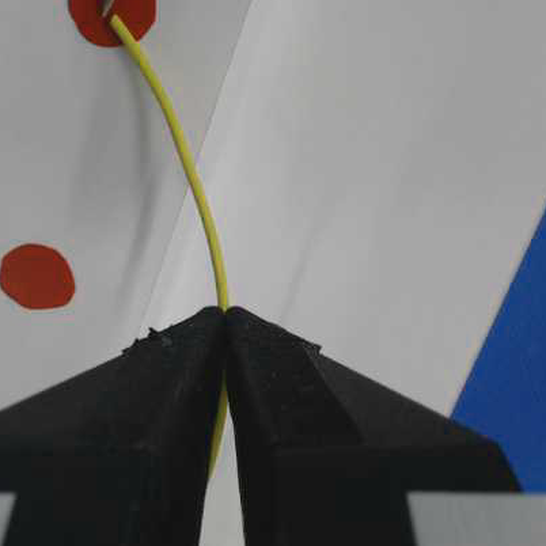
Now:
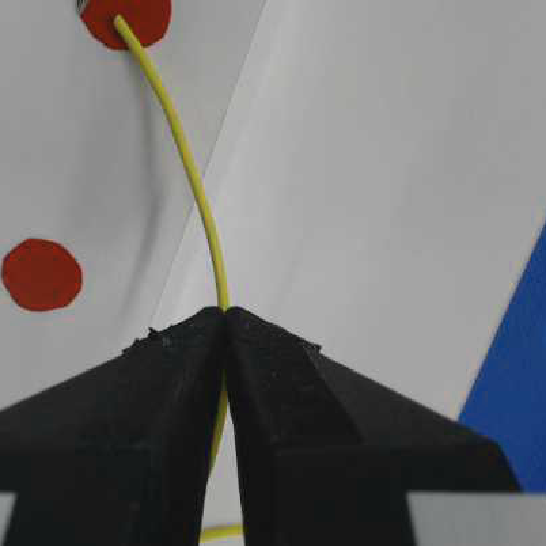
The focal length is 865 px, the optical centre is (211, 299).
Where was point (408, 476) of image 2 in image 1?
on the gripper
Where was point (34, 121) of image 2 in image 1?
out of view
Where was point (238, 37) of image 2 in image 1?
out of view
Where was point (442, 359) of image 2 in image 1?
[526, 135]
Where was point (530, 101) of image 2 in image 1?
out of view
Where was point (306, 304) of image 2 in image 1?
[385, 71]
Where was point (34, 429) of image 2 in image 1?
on the gripper
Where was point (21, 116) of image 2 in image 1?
out of view
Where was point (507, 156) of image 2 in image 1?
out of view
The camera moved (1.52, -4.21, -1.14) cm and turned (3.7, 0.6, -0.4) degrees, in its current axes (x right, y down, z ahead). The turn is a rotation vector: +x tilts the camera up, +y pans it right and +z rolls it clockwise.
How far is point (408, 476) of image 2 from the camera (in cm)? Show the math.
Same point in image 1: it moves with the camera, so can't triangulate
Depth by eye ≈ 7.2 cm
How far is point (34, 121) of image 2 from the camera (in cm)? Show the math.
Same point in image 1: out of view, so can't triangulate
Depth by eye ≈ 17.2 cm
